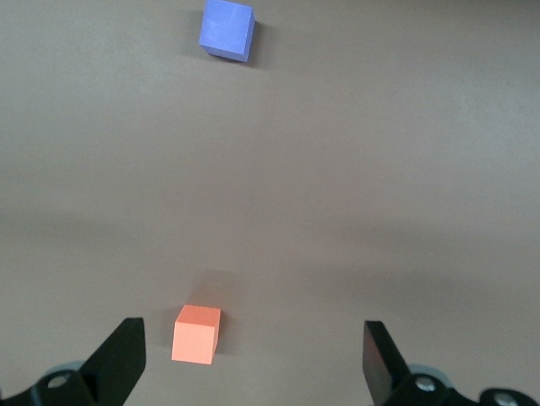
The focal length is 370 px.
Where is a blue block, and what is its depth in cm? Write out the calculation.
Pixel: (227, 29)
Opposite edges: (221, 56), (233, 3)
Apparent span = √((233 - 221)² + (56 - 3)²) = 54 px
Physical span ≈ 6.7 cm
Depth = focal length · physical span / apparent span = 370 · 6.7 / 54 = 45.9 cm
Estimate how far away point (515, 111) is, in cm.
55.9
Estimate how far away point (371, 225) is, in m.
0.587
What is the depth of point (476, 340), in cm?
62.2
